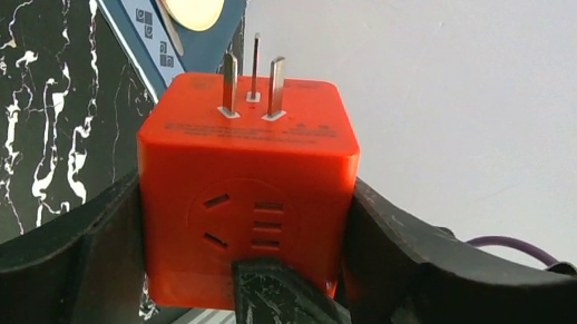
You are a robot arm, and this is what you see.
the red plug at pixel (x=248, y=154) depth (from camera): 110 millimeters.
